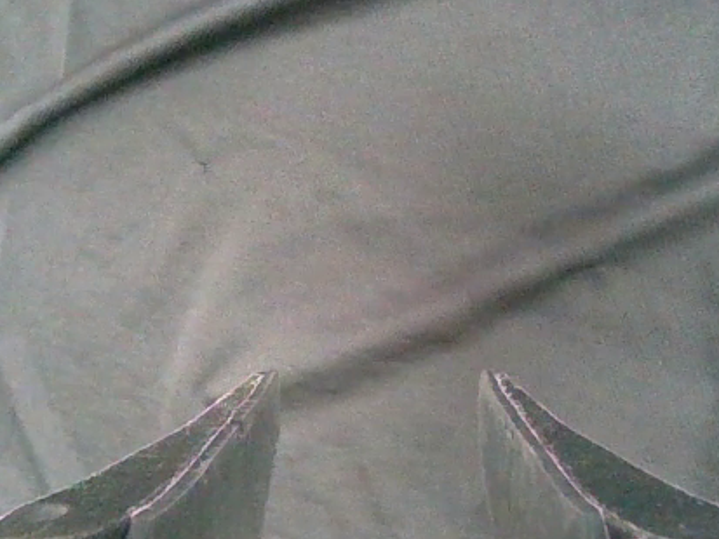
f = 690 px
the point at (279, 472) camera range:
28.1 cm
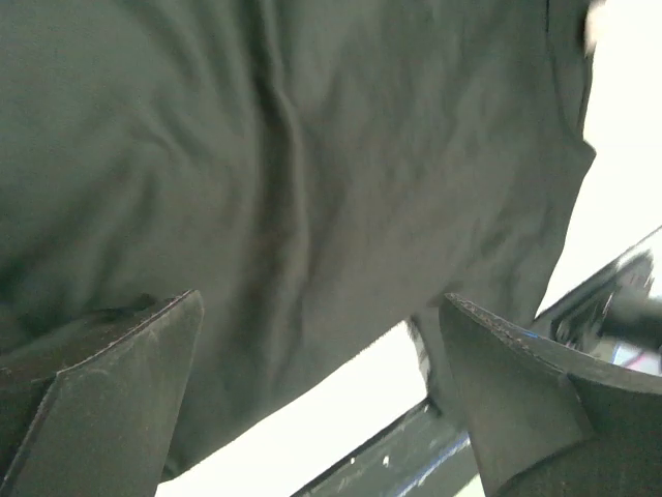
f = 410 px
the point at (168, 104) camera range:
18.4 cm
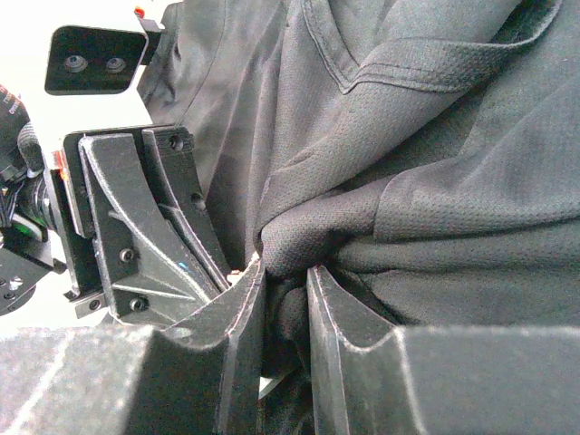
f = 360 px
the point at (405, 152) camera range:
14.0 cm
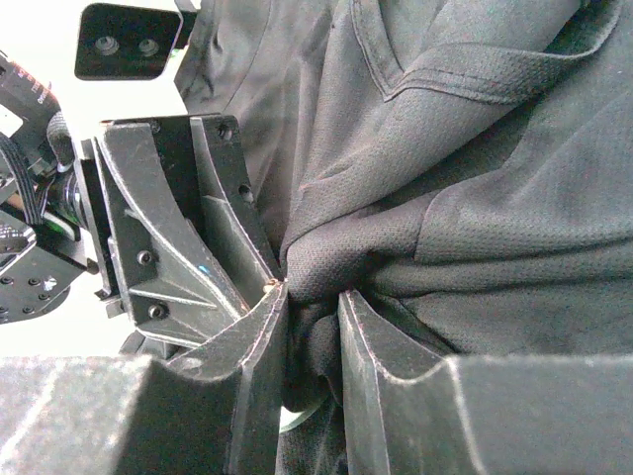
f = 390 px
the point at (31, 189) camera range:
22.1 cm
